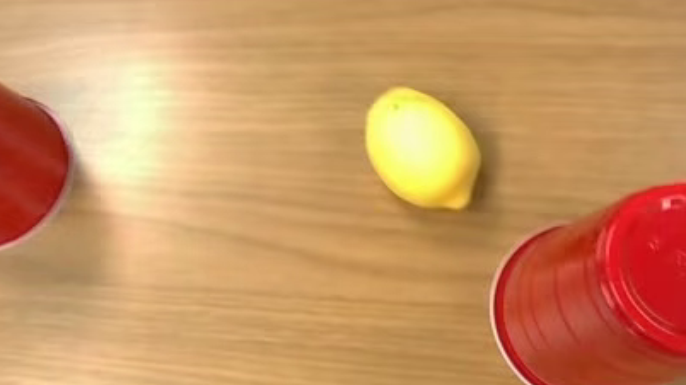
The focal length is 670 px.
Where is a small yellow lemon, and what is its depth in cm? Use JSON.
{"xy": [424, 152], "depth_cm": 31.9}
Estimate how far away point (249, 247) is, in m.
0.358
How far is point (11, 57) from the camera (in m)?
0.405
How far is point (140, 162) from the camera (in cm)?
37.8
